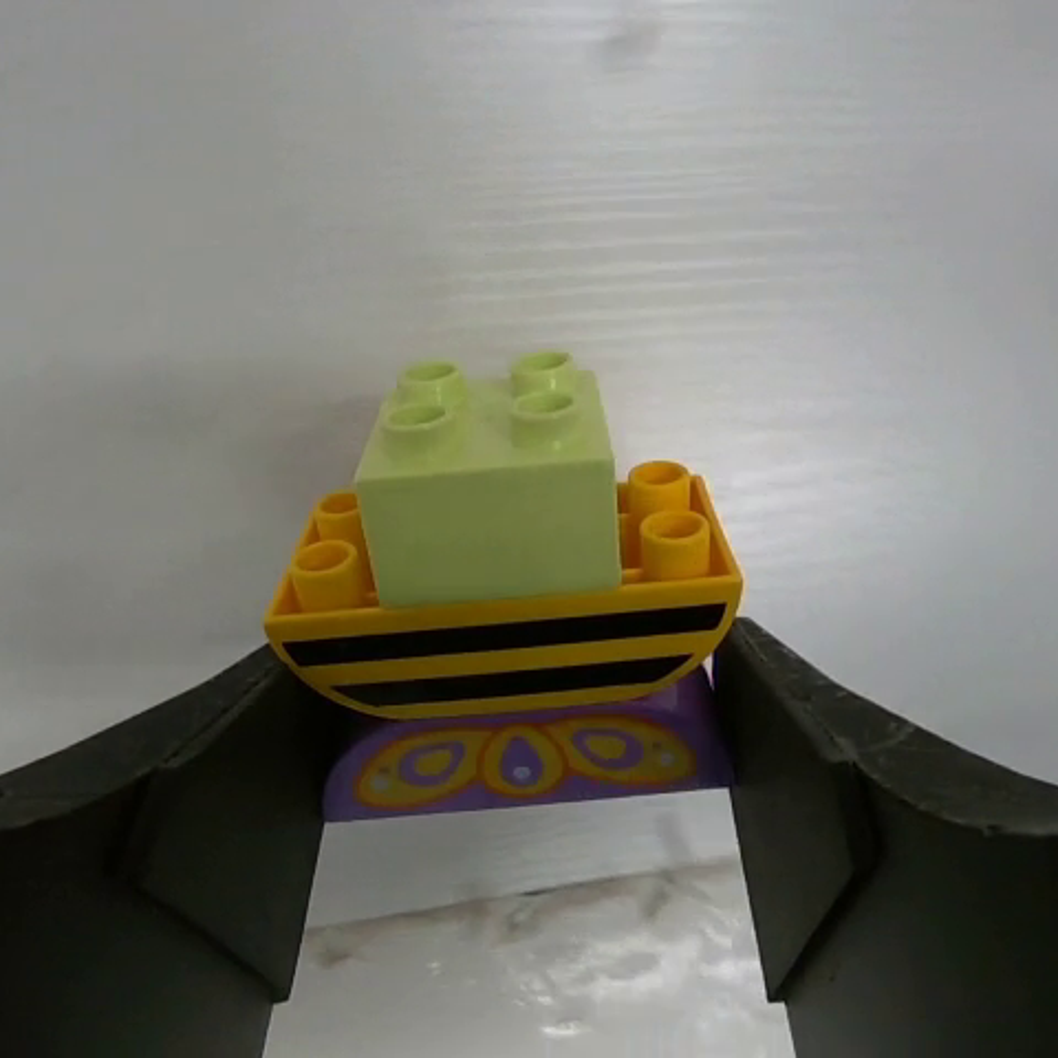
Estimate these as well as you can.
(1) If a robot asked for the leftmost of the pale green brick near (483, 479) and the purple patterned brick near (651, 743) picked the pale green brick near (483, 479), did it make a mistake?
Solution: no
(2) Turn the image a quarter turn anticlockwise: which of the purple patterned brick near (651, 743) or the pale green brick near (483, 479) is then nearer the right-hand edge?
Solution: the purple patterned brick
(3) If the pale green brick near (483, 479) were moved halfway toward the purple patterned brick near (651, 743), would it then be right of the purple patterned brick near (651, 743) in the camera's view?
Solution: no
